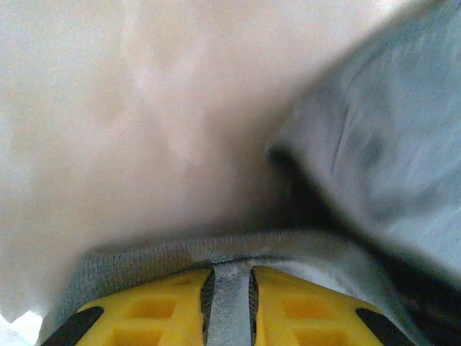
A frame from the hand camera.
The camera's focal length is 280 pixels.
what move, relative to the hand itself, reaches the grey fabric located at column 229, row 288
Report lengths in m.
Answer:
0.000 m right, 0.001 m down, 0.003 m back.
